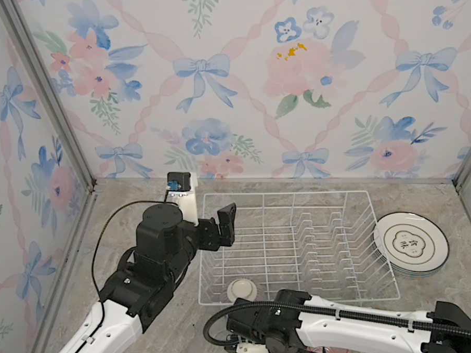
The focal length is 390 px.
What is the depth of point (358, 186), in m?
1.222
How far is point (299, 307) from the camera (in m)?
0.577
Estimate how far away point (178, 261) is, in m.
0.598
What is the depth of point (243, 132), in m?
1.135
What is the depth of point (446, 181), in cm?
125.9
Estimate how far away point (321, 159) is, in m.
1.213
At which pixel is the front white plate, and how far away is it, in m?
(410, 242), 1.048 m
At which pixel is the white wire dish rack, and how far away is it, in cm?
(322, 246), 108.1 cm
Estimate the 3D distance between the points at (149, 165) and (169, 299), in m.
0.737
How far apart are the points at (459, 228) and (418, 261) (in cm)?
22.0
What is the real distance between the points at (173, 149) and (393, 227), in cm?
68.1
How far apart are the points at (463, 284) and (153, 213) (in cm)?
83.8
